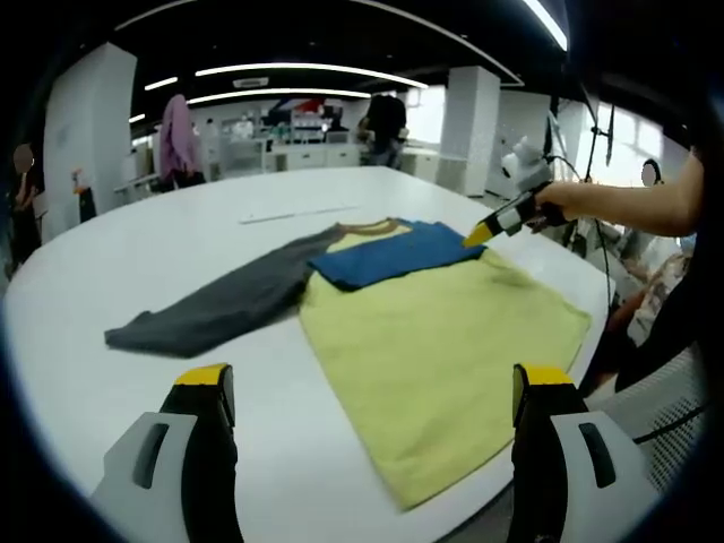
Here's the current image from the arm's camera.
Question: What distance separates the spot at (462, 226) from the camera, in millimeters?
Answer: Around 537 mm.

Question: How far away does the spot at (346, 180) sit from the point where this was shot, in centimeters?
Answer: About 84 cm.

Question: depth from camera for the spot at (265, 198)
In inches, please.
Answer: 24 in.

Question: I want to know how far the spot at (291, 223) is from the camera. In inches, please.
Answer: I'd estimate 19 in.

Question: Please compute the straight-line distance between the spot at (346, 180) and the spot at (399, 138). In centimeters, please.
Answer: 184 cm

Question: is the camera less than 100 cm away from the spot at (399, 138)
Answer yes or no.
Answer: No

